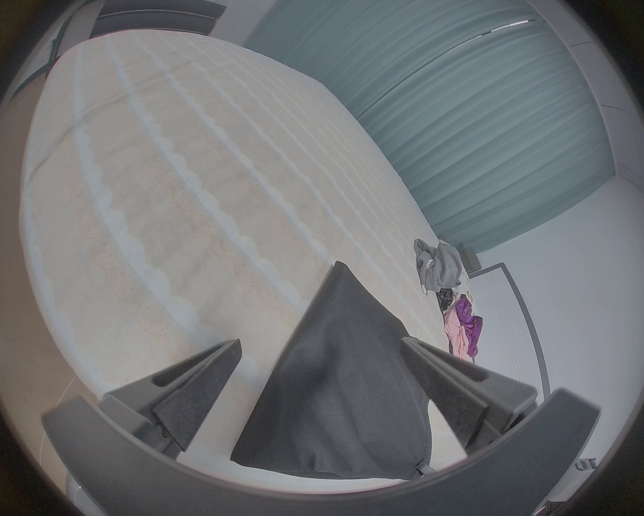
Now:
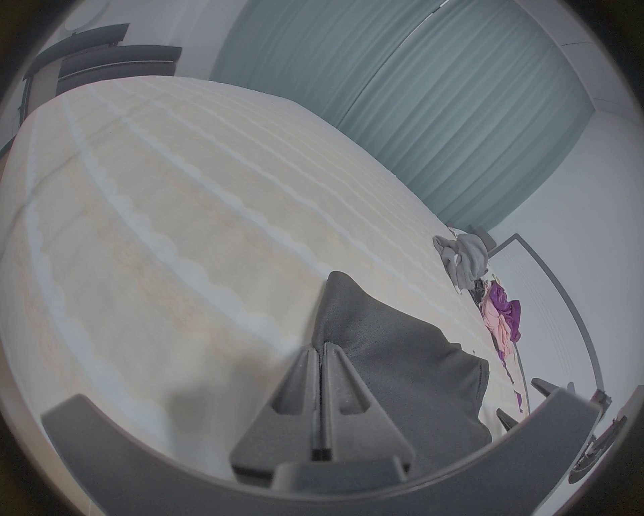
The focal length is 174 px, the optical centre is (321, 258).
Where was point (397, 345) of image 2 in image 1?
[343, 296]
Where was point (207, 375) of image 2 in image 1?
[203, 264]
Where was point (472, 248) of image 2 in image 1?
[447, 257]
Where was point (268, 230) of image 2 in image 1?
[267, 188]
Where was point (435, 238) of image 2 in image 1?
[417, 240]
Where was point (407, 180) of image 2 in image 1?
[412, 186]
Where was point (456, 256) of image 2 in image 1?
[430, 260]
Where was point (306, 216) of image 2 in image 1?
[299, 187]
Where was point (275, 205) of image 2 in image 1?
[277, 173]
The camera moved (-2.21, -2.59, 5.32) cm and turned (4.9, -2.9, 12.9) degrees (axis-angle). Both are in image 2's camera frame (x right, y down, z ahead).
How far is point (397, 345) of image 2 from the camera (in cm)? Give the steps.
Match in image 1: (343, 296)
Lens distortion: too large to triangulate
Depth by eye: about 13.8 cm
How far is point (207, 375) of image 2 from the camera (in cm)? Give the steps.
Match in image 1: (203, 264)
Lens distortion: too large to triangulate
Depth by eye: about 6.9 cm
